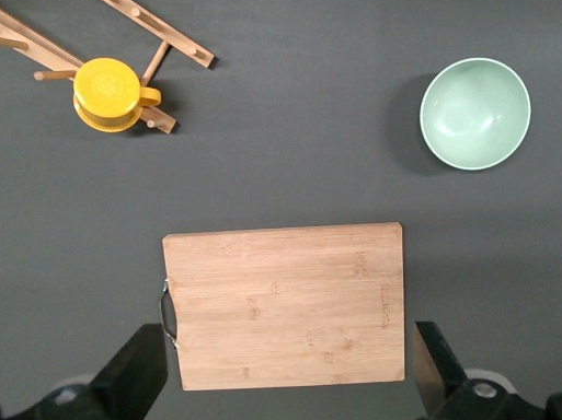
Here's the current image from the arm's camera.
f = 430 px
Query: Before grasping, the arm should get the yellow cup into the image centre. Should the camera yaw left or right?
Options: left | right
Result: left
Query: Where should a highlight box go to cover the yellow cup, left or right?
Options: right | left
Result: left
